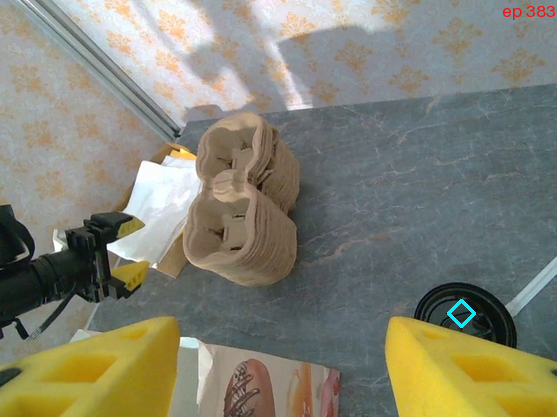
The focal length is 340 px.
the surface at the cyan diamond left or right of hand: Right.
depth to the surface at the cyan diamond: 13.9 in.
